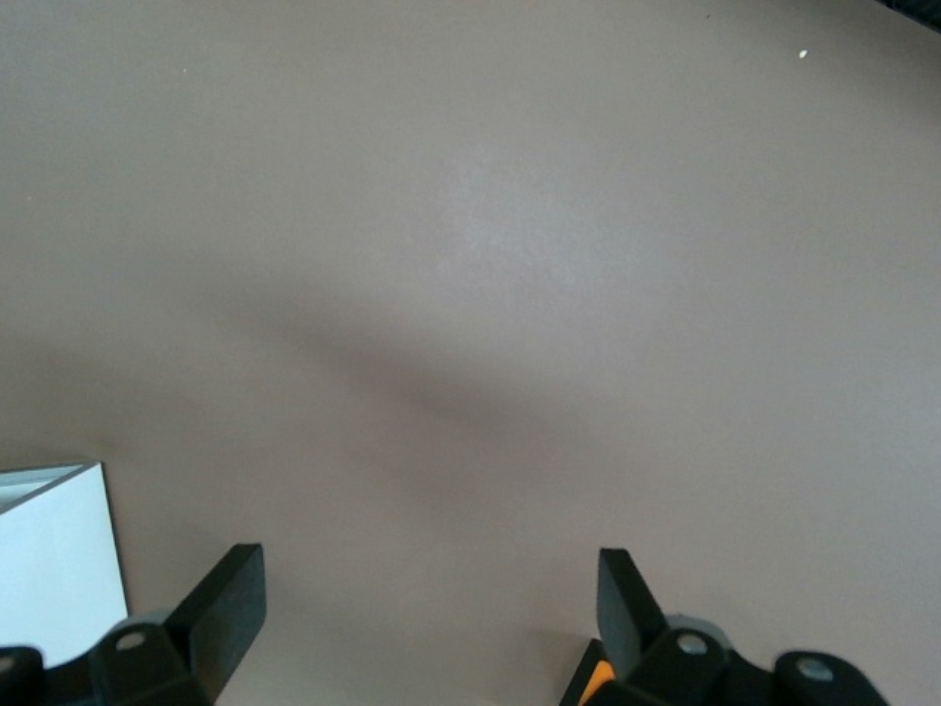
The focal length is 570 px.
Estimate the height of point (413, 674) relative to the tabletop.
Its height is 0.0 inches.
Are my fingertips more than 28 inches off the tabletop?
No.
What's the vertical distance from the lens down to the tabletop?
The camera is at 18.6 inches.
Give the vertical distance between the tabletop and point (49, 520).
Its height is 2.6 inches.
